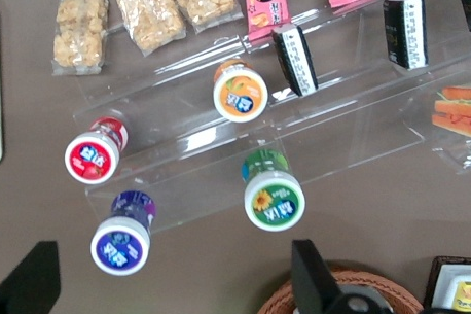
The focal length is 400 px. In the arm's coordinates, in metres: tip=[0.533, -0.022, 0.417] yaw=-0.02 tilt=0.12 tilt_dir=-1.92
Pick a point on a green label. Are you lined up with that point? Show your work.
Green label: pixel (274, 204)
Spot straight below the gripper: (209, 75)
Error right in the picture ~ 0.064 m
Error up in the picture ~ -0.085 m
Picture right, in the arm's axes = (cos(yaw), sin(yaw)) = (cos(-0.02), sin(-0.02)) = (1.000, -0.020)
Picture up, in the arm's axes = (-sin(yaw), cos(yaw)) = (0.020, 1.000)
Move = error right * picture right + error up * picture up = 0.064 * (1.000, -0.020) + (-0.085) * (0.020, 1.000) = (0.062, -0.086) m
New position = tip + move = (0.533, -0.022) + (0.062, -0.086) = (0.595, -0.108) m
Distance to move = sqrt(0.062**2 + (-0.086)**2) = 0.106 m
Lined up (within 0.02 m)? 0.106 >= 0.02, so no
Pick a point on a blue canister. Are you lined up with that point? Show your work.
Blue canister: pixel (120, 241)
Spot straight below the gripper: (209, 75)
Error right in the picture ~ -0.080 m
Error up in the picture ~ -0.121 m
Picture right, in the arm's axes = (cos(yaw), sin(yaw)) = (cos(-0.02), sin(-0.02)) = (1.000, -0.020)
Picture up, in the arm's axes = (-sin(yaw), cos(yaw)) = (0.020, 1.000)
Move = error right * picture right + error up * picture up = -0.080 * (1.000, -0.020) + (-0.121) * (0.020, 1.000) = (-0.082, -0.119) m
New position = tip + move = (0.533, -0.022) + (-0.082, -0.119) = (0.451, -0.141) m
Distance to move = sqrt((-0.082)**2 + (-0.119)**2) = 0.145 m
Lined up (within 0.02 m)? 0.145 >= 0.02, so no
